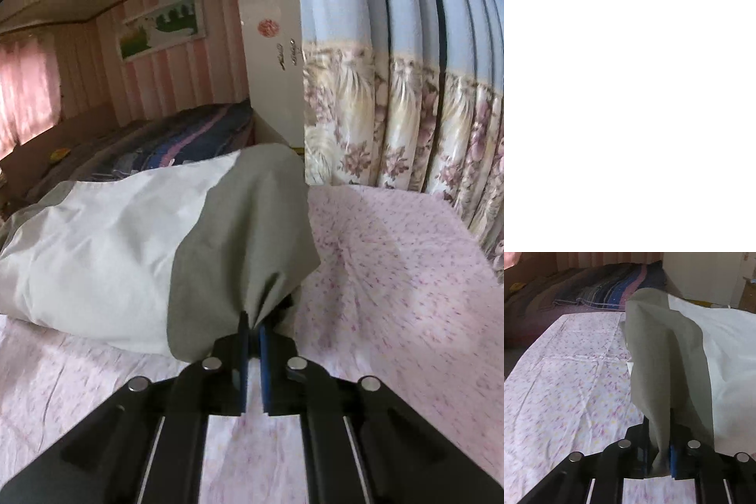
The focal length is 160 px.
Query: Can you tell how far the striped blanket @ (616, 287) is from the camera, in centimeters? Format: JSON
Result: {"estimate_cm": 114.4}
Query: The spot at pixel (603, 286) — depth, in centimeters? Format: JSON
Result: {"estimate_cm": 117.5}
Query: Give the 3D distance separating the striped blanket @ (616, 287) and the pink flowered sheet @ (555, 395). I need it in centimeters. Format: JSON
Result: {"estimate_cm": 119.9}
